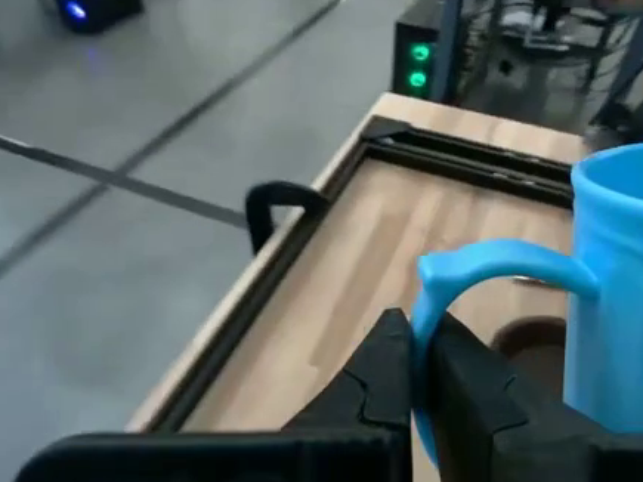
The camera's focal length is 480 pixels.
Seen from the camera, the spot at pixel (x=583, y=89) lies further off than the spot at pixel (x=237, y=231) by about 0.49 metres.
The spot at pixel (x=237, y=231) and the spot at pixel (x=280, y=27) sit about 2.02 metres from each other.
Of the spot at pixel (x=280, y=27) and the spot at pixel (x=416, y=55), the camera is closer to the spot at pixel (x=416, y=55).
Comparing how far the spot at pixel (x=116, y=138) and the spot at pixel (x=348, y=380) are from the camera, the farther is the spot at pixel (x=116, y=138).
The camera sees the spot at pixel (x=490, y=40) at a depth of 2.46 metres.
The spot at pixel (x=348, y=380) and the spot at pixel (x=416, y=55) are 2.18 metres apart.
